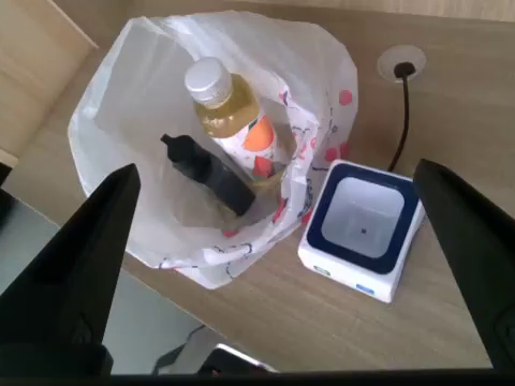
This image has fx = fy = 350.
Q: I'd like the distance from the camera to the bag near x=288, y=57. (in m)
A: The depth is 0.363 metres.
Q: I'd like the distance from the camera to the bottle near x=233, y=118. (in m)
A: The depth is 0.331 metres.
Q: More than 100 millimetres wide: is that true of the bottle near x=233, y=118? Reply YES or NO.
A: NO
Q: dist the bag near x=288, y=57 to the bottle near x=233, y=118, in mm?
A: It comes to 95 millimetres.
